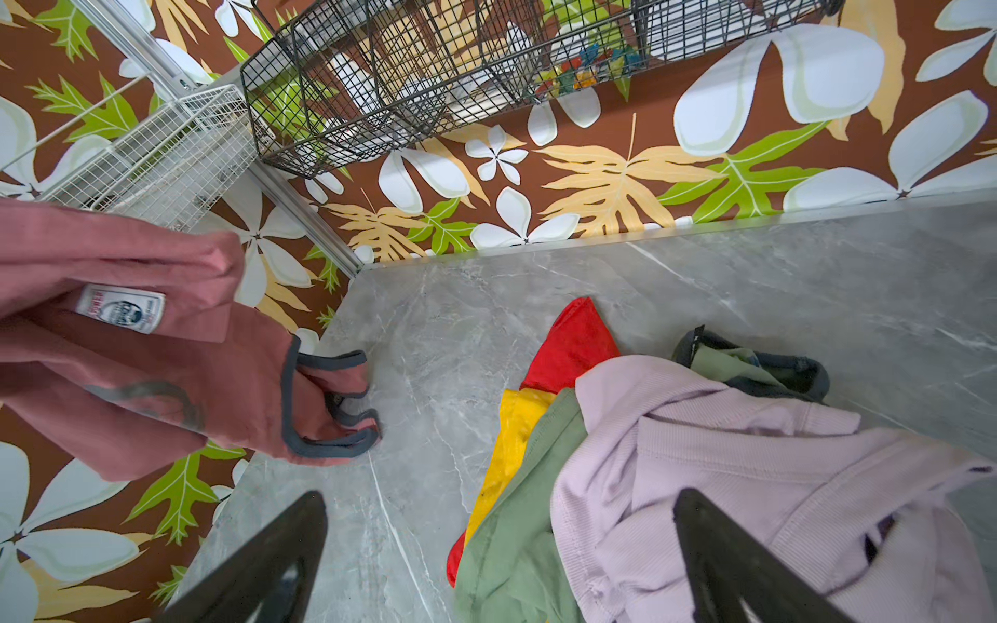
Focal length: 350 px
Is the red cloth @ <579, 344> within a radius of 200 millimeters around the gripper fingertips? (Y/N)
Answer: N.
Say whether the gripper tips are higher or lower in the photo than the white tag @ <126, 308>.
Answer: The gripper tips are lower in the photo.
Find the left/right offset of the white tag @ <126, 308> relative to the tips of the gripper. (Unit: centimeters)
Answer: Just about 26.7 centimeters to the left.
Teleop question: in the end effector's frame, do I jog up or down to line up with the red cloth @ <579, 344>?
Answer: In the gripper's own frame, the vertical direction toward the red cloth @ <579, 344> is down.
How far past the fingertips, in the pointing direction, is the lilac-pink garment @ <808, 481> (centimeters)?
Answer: 7.5 centimeters in the pointing direction.
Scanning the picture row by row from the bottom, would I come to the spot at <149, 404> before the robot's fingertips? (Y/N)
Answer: N.
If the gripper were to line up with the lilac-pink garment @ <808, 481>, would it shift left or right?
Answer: Should be right.
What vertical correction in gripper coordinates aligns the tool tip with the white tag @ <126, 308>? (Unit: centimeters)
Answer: In the gripper's own frame, the vertical correction needed to align with the white tag @ <126, 308> is 2.5 centimeters down.
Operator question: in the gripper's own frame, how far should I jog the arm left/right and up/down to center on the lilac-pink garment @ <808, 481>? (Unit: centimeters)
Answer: You'd move 18.2 centimeters to the right and 8.7 centimeters down.
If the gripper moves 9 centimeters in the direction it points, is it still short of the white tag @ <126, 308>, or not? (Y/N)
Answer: Y.
